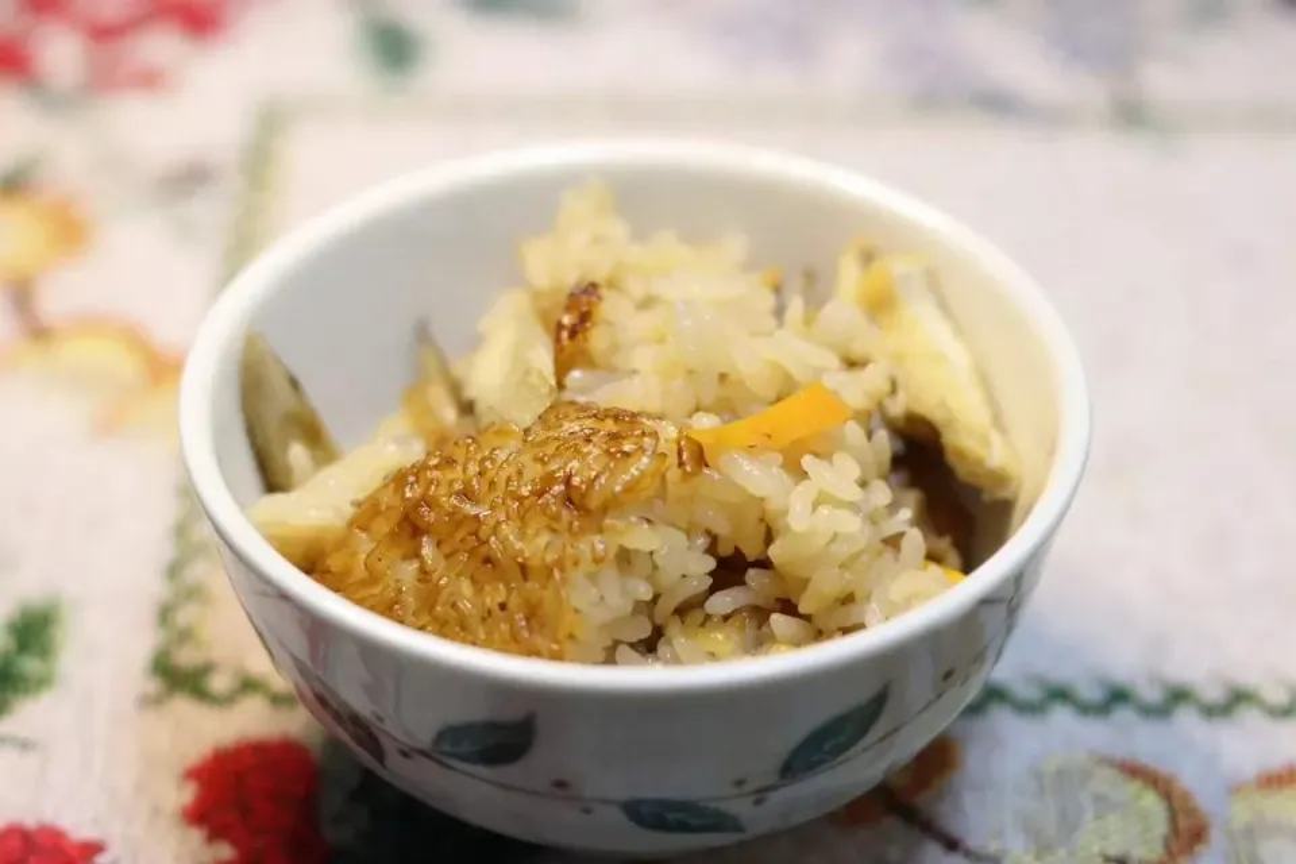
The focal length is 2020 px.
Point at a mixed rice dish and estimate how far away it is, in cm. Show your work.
Location: (660, 459)
Edges: (250, 513), (995, 416)
Apparent size = sqrt((995 - 250)^2 + (513 - 416)^2) = 751 px
True size: about 9.3 cm
Depth = focal length * true size / apparent size = 2020 * 9.3 / 751 = 25.0 cm
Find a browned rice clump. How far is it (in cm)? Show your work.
Location: (501, 527)
Edges: (353, 600), (677, 435)
Apparent size = sqrt((677 - 353)^2 + (600 - 435)^2) = 364 px
True size: about 4.3 cm
Depth = focal length * true size / apparent size = 2020 * 4.3 / 364 = 23.9 cm
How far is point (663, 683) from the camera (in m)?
0.21
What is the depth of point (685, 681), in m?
0.21
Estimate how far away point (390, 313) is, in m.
0.29
